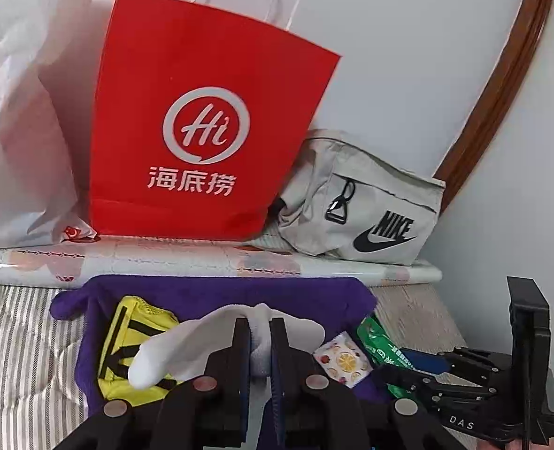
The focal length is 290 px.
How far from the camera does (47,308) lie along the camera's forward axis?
20.6 cm

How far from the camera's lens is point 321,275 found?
0.36m

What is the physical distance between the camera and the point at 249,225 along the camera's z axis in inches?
15.00

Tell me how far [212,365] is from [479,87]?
0.77 m

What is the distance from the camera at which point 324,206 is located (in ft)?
1.29

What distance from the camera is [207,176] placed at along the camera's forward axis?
307mm

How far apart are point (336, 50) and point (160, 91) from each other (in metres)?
0.28

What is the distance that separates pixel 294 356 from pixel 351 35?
1.454ft

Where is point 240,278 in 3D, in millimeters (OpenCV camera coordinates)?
(-39, 57, 302)

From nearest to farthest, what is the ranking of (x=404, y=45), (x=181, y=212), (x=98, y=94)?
(x=98, y=94) < (x=181, y=212) < (x=404, y=45)

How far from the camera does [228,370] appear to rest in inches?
3.13

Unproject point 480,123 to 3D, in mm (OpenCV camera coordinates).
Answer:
(491, -257, 538)

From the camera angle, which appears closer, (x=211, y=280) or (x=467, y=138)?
(x=211, y=280)

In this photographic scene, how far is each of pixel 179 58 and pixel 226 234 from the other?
0.23 m

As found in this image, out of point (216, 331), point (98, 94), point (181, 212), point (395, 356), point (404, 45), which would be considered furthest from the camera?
point (404, 45)

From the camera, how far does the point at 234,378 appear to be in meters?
0.07

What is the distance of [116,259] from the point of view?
248mm

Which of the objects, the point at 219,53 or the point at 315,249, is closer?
the point at 219,53

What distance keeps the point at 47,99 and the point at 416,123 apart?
2.004 feet

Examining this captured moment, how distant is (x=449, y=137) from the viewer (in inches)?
23.19

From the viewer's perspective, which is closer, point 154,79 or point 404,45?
point 154,79

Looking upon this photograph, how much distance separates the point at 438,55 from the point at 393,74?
0.13 meters

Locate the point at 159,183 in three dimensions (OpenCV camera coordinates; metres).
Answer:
(-0.125, -0.047, 0.291)
